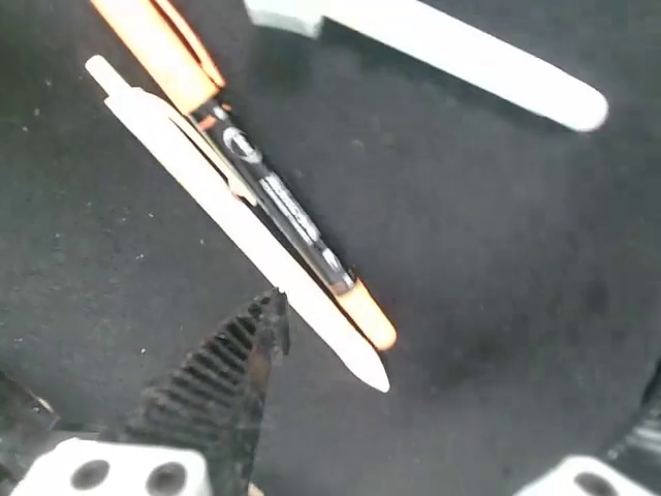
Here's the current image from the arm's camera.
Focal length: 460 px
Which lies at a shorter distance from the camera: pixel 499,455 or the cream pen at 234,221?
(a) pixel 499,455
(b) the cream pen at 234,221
(b) the cream pen at 234,221
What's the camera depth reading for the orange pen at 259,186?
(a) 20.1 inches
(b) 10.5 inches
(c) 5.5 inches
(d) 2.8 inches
(c) 5.5 inches
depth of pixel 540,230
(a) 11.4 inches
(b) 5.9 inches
(b) 5.9 inches
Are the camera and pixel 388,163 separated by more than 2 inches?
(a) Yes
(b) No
(a) Yes
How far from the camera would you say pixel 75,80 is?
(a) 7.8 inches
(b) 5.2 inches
(b) 5.2 inches
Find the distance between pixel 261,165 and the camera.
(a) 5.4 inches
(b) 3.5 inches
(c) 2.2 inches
(a) 5.4 inches
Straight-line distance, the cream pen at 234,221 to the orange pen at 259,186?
0.6 inches
